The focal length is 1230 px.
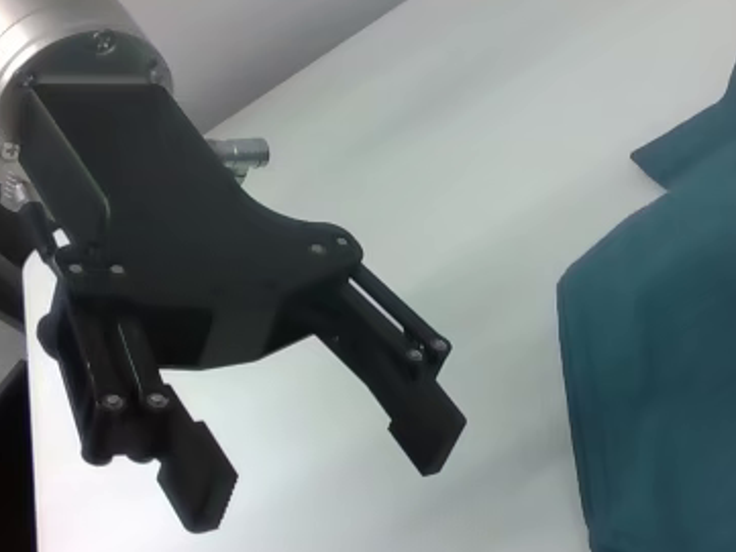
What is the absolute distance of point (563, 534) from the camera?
37.1 cm

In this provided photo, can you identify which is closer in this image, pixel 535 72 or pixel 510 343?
pixel 510 343

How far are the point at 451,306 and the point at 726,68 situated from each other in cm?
15.7

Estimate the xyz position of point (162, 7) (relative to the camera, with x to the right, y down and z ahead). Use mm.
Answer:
(-130, -169, 794)

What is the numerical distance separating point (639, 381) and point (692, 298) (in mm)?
39

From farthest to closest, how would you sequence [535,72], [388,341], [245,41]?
[245,41], [535,72], [388,341]

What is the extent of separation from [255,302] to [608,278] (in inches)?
6.89

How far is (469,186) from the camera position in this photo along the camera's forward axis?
561 mm

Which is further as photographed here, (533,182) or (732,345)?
(533,182)

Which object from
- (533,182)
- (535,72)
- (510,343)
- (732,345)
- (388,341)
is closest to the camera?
(388,341)

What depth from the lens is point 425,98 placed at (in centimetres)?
65.6

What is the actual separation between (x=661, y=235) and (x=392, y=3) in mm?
421

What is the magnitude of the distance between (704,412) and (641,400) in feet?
0.072

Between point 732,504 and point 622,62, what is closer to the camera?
point 732,504

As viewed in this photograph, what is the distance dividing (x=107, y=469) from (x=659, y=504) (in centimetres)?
26.8

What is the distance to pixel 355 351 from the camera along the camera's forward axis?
0.328 m

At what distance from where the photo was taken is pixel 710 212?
43.4 centimetres

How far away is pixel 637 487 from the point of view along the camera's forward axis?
36.6 centimetres

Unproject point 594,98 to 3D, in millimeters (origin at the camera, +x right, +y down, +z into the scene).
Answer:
(102, -80, 563)

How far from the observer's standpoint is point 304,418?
488 mm

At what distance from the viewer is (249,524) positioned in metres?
0.454

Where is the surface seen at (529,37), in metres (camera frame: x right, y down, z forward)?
(0.083, -0.123, 0.647)

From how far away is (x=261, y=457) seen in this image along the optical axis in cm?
48.3
